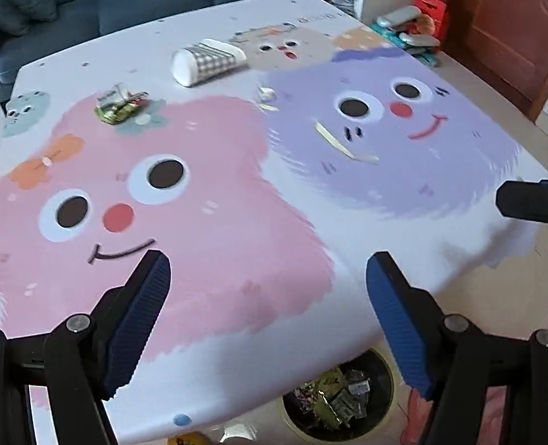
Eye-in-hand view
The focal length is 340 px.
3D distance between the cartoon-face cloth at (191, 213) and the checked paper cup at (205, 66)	23.0 centimetres
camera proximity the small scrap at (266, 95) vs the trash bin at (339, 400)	The small scrap
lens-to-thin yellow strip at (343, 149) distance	38.7 centimetres
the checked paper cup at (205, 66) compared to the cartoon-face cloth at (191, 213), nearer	The cartoon-face cloth
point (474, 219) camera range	34.0 centimetres
